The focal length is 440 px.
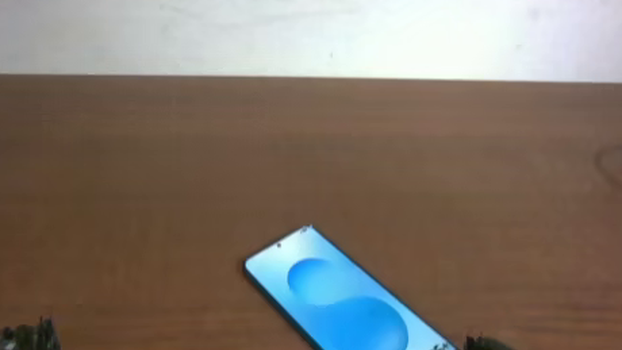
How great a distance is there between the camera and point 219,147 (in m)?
0.476

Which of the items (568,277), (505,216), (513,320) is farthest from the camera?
(505,216)

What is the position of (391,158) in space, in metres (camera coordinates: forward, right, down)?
(0.493, 0.086, -0.017)

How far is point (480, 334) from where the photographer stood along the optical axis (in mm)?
323

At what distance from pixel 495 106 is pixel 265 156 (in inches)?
13.19

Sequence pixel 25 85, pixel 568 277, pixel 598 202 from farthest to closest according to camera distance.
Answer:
pixel 25 85
pixel 598 202
pixel 568 277

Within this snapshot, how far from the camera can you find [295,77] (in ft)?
2.074

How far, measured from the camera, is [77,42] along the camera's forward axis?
1.838 feet

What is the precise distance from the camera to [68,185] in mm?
399

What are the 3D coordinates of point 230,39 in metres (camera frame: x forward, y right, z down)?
(0.589, -0.108, -0.180)

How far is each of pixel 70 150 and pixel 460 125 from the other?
1.497ft

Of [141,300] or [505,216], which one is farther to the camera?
[505,216]

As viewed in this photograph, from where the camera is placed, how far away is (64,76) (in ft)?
1.878

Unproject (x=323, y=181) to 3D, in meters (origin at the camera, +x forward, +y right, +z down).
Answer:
(0.449, 0.012, 0.007)

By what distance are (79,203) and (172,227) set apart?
0.310 ft

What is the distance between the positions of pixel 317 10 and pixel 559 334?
1.470ft

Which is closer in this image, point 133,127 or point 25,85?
point 133,127

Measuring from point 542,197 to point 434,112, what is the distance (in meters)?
0.178

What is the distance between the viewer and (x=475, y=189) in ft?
1.528

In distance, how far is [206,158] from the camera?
457 mm

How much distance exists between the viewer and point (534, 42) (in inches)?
25.63

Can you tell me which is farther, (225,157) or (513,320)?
(225,157)

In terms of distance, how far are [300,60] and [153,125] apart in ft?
0.753
